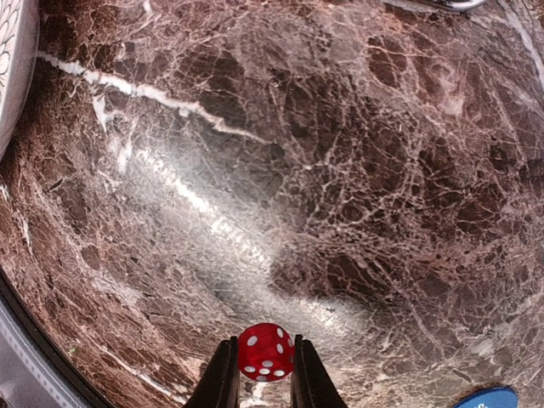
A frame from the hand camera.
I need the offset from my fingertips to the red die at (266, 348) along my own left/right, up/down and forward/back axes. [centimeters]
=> 0.0 cm right, 0.9 cm up, 0.5 cm back
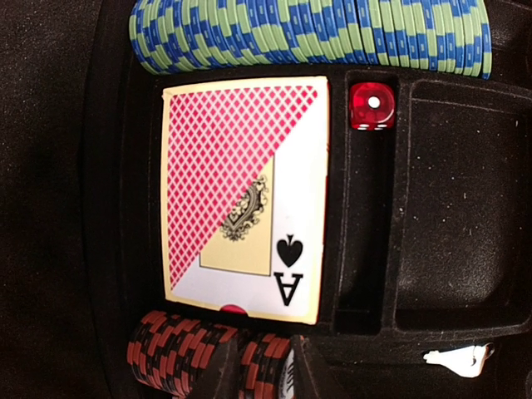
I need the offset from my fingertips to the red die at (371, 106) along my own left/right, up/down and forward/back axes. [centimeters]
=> 3.8 cm right, 8.0 cm up, 3.7 cm forward
